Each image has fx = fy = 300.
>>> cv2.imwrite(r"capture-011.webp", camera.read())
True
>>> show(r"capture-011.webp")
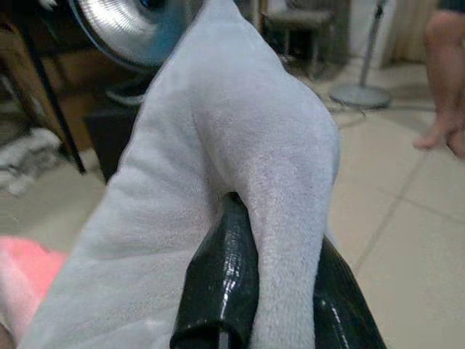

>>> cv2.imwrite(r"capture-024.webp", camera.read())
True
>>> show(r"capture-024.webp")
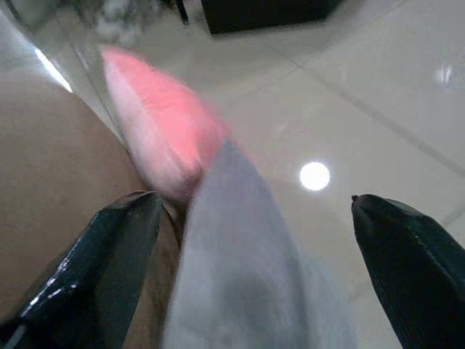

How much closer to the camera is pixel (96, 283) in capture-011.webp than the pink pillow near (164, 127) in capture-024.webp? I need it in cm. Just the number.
21.7
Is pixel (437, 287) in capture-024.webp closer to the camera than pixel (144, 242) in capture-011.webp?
yes
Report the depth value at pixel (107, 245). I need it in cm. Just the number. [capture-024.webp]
6.8
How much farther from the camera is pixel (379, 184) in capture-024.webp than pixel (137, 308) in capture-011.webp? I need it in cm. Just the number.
49.3
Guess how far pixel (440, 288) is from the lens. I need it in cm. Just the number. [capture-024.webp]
6.2
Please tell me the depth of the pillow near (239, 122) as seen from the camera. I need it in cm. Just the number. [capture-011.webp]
9.0
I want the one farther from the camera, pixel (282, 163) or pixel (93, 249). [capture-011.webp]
pixel (93, 249)
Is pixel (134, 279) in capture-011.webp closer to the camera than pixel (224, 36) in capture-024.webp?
yes
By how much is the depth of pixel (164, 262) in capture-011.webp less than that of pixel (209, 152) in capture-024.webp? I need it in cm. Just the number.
19.0
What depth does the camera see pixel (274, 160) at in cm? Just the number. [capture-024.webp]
67.3
